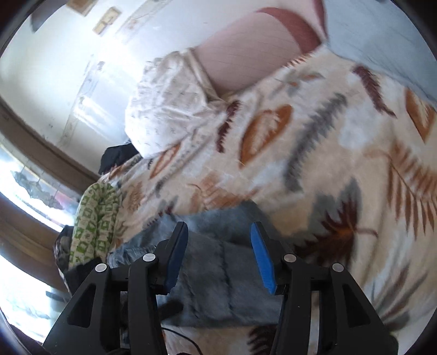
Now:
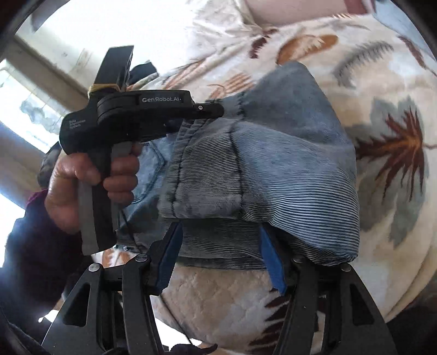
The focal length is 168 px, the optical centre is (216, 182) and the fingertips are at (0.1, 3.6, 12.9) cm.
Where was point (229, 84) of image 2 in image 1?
[204, 185]
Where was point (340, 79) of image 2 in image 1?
[289, 184]
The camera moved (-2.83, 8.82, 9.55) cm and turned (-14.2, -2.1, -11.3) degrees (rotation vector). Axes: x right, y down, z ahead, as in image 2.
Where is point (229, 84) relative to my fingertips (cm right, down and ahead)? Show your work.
In image 1: (204, 185)
Lens distortion: too large to triangulate
Estimated depth ≈ 25.7 cm
Right of the camera ≈ 2.2 cm
Down from the camera ≈ -17.1 cm
Offset = (right, down, depth) − fingertips = (2.2, -17.1, 25.7) − (0.1, 3.6, 12.9) = (2.1, -20.7, 12.8) cm
Between the fingers? no
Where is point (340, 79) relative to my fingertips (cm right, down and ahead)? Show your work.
In image 1: (289, 184)
Lens distortion: too large to triangulate
Estimated depth ≈ 13.3 cm
Right of the camera ≈ 15.0 cm
Down from the camera ≈ -12.4 cm
Offset = (right, down, depth) − fingertips = (15.0, -12.4, 13.3) − (0.1, 3.6, 12.9) = (14.9, -16.0, 0.4) cm
Between the fingers? no
